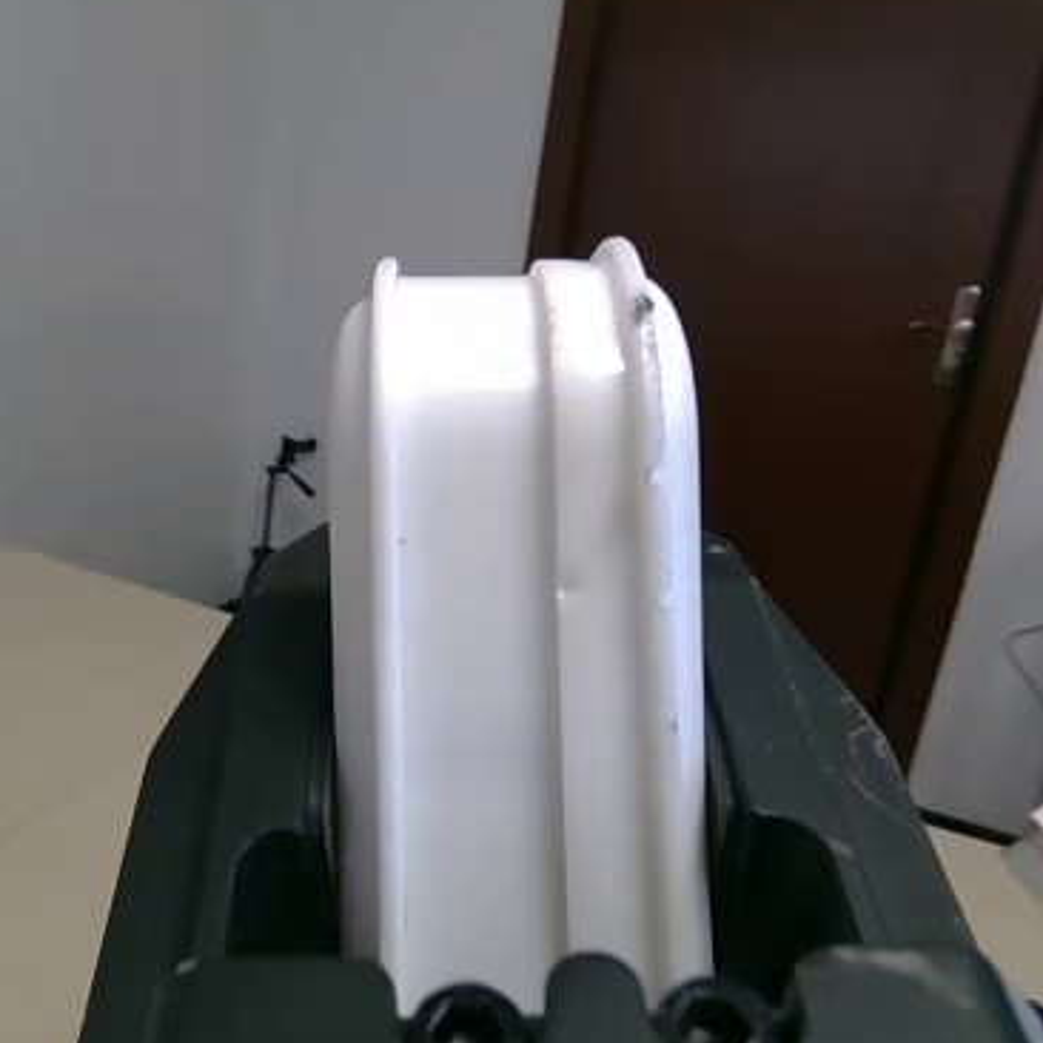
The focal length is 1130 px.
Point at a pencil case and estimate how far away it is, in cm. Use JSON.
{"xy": [520, 651], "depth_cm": 8.3}
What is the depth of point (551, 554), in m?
0.084
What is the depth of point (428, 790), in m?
0.082
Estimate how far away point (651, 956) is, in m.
0.080
